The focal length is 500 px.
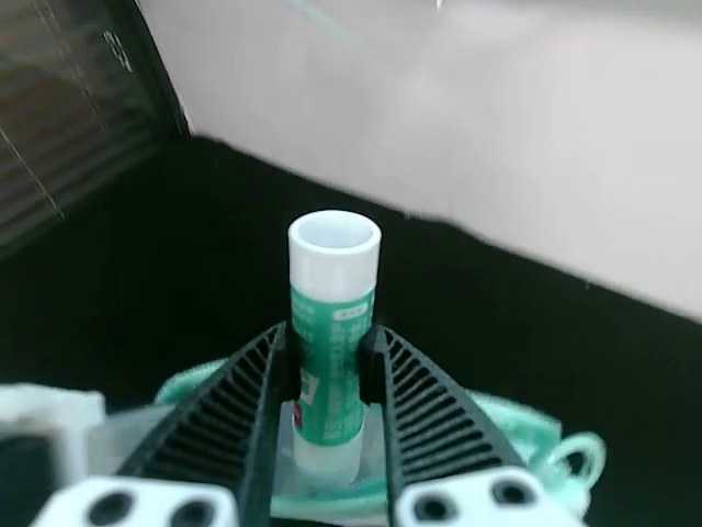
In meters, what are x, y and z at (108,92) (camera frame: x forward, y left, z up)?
(0.686, 0.329, 0.221)

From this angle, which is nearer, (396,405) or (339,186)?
(396,405)

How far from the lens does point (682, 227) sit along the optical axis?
0.383 metres

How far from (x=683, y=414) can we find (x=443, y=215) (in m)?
0.278

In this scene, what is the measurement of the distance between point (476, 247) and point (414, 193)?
3.81 inches

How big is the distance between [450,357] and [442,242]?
0.139m

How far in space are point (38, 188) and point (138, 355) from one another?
331 mm

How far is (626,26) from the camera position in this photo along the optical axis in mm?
310

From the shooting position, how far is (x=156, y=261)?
57.1 cm

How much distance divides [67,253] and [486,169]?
0.497m

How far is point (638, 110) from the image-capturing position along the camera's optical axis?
1.122 ft

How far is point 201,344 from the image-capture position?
473 mm

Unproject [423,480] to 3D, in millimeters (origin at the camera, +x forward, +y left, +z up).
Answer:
(82, -12, -37)

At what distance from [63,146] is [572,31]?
62.2cm

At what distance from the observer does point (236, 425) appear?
96 mm

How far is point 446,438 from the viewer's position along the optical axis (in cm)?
9.0

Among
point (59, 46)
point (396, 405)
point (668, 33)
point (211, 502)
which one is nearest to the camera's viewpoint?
point (211, 502)

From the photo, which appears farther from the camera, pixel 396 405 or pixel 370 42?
pixel 370 42

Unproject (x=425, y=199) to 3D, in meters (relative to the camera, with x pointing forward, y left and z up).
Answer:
(0.542, -0.084, 0.060)

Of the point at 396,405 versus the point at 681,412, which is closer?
the point at 396,405

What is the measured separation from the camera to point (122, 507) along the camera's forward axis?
7.2 cm

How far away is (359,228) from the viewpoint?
12.2 centimetres

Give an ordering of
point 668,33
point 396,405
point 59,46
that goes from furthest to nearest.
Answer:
point 59,46 > point 668,33 > point 396,405
